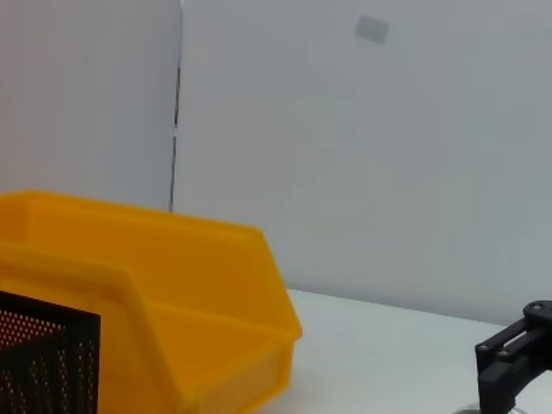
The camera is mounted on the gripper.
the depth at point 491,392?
About 0.330 m.
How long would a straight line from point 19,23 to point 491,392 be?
0.483 m or so.
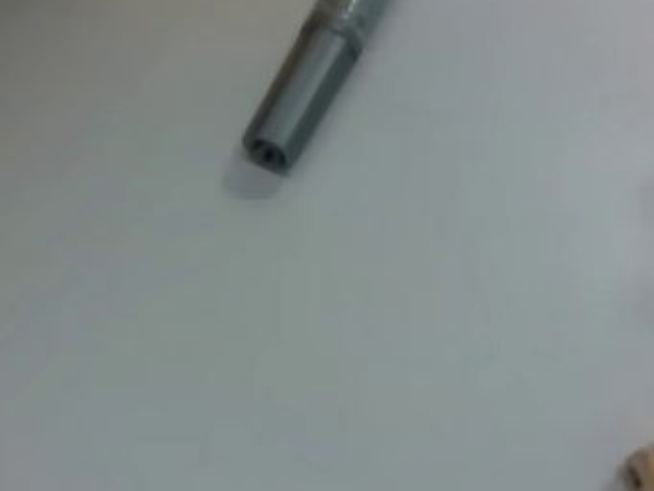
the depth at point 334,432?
About 0.229 m.
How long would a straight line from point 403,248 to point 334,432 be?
0.043 m or so.
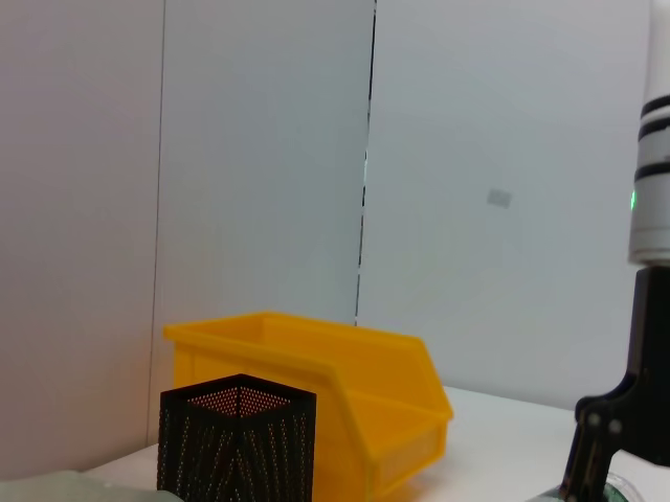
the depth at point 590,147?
About 0.807 m.
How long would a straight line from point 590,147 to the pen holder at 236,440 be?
0.635 m or so.
